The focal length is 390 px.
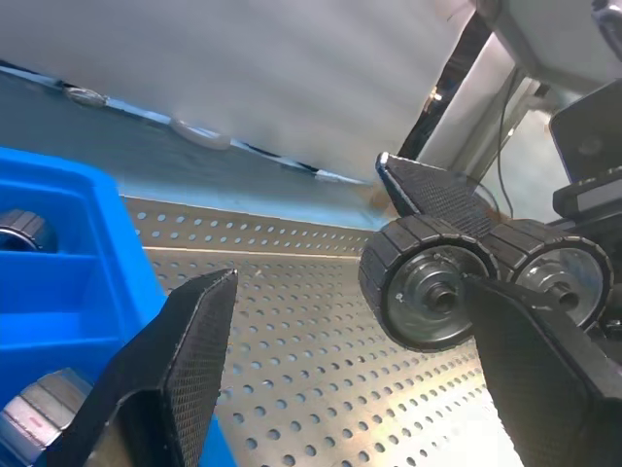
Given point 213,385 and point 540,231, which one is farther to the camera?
point 540,231

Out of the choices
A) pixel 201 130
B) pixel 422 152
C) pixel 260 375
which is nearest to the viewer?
pixel 260 375

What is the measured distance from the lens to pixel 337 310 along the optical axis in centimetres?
34.4

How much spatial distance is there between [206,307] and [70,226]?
0.18 metres

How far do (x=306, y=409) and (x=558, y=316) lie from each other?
188 mm

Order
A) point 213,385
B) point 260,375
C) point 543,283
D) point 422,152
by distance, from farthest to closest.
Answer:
1. point 422,152
2. point 260,375
3. point 543,283
4. point 213,385

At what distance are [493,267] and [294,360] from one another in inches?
7.02

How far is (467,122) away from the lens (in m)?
1.01

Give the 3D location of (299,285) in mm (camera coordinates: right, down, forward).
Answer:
(-9, 43, 352)

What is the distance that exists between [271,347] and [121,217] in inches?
5.11

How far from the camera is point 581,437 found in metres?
0.06

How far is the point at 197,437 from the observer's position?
7.0 centimetres

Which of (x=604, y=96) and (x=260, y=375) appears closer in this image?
(x=604, y=96)

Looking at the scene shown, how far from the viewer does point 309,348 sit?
28.0 centimetres

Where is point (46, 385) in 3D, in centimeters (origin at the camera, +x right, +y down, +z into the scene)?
(-8.8, 4.9, 12.7)

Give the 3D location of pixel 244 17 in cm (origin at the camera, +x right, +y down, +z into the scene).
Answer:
(-9.4, -32.1, 54.6)

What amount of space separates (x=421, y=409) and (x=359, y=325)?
8.6cm

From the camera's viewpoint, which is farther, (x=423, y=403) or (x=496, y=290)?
(x=423, y=403)

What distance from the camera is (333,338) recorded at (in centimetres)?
30.5

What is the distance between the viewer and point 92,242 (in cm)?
18.8

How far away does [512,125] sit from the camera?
1023 millimetres

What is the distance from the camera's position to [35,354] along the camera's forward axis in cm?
12.6

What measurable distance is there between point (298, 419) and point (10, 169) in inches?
8.17
